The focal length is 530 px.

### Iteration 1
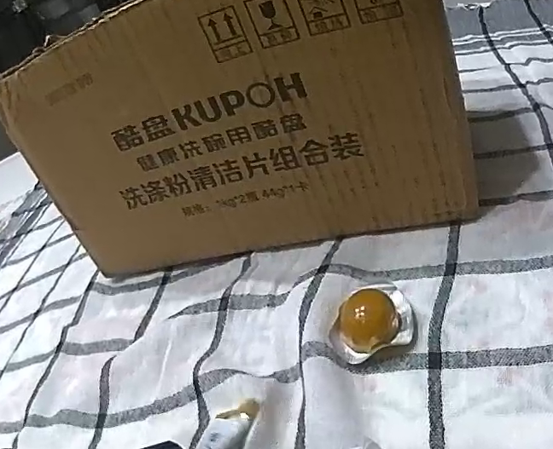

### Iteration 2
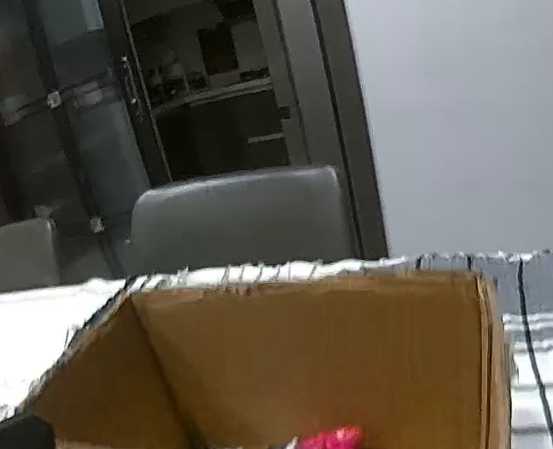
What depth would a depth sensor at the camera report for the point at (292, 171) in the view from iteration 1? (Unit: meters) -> roughly 0.256 m
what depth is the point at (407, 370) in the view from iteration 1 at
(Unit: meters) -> roughly 0.194 m
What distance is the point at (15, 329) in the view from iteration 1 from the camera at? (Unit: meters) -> roughly 0.351 m
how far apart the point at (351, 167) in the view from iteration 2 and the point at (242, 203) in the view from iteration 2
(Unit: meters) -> roughly 0.715 m
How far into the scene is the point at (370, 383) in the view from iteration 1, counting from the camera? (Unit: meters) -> roughly 0.196 m
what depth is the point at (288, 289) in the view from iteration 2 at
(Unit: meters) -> roughly 0.307 m
